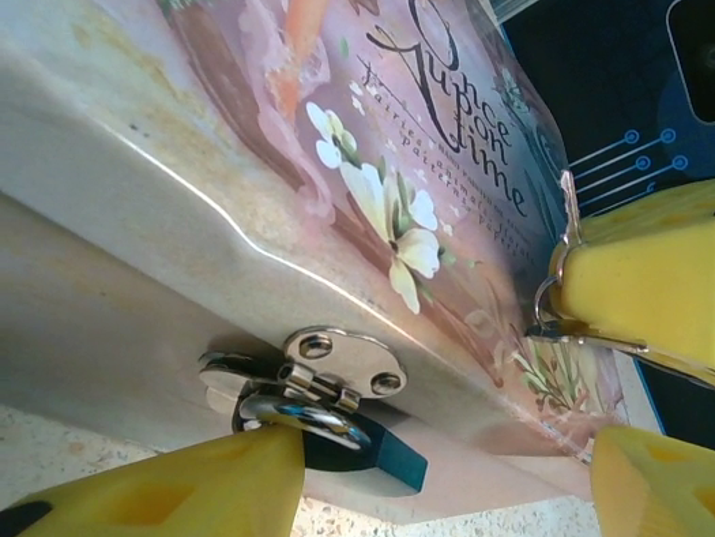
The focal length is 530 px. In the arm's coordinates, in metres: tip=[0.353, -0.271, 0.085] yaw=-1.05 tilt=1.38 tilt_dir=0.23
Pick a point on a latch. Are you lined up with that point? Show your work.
Latch: pixel (339, 375)
Where the gripper would land if it went straight down: (411, 460)
Gap right in the picture ~ -0.024 m
Gap up in the picture ~ 0.004 m
Picture right, in the arm's axes = (cos(yaw), sin(yaw)) = (cos(-1.05), sin(-1.05)) = (0.498, -0.867)
Picture up, in the arm's axes = (-sin(yaw), cos(yaw)) = (0.867, 0.498)
Move = gap right * picture right + gap up * picture up = -0.024 * (0.498, -0.867) + 0.004 * (0.867, 0.498) = (-0.008, 0.023) m
Target = tip + move = (0.353, -0.271) + (-0.008, 0.023) = (0.345, -0.248) m
Distance to move = sqrt((-0.008)**2 + 0.023**2) = 0.024 m
Lined up (within 0.02 m)? 0.024 >= 0.02, so no
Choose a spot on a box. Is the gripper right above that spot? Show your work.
Box: pixel (123, 299)
Where the gripper would land if it went straight down: (411, 460)
Gap right in the picture ~ -0.053 m
Gap up in the picture ~ 0.006 m
Picture right, in the arm's axes = (cos(yaw), sin(yaw)) = (cos(-1.05), sin(-1.05)) = (0.498, -0.867)
Picture up, in the arm's axes = (-sin(yaw), cos(yaw)) = (0.867, 0.498)
Move = gap right * picture right + gap up * picture up = -0.053 * (0.498, -0.867) + 0.006 * (0.867, 0.498) = (-0.021, 0.049) m
Target = tip + move = (0.353, -0.271) + (-0.021, 0.049) = (0.332, -0.222) m
Distance to move = sqrt((-0.021)**2 + 0.049**2) = 0.053 m
Lined up (within 0.02 m)? 0.053 >= 0.02, so no
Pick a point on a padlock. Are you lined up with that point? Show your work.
Padlock: pixel (371, 454)
Where the gripper would land if it went straight down: (411, 460)
Gap right in the picture ~ -0.010 m
Gap up in the picture ~ -0.003 m
Picture right, in the arm's axes = (cos(yaw), sin(yaw)) = (cos(-1.05), sin(-1.05)) = (0.498, -0.867)
Picture up, in the arm's axes = (-sin(yaw), cos(yaw)) = (0.867, 0.498)
Move = gap right * picture right + gap up * picture up = -0.010 * (0.498, -0.867) + (-0.003) * (0.867, 0.498) = (-0.008, 0.007) m
Target = tip + move = (0.353, -0.271) + (-0.008, 0.007) = (0.345, -0.264) m
Distance to move = sqrt((-0.008)**2 + 0.007**2) = 0.011 m
Lined up (within 0.02 m)? 0.011 < 0.02, so yes
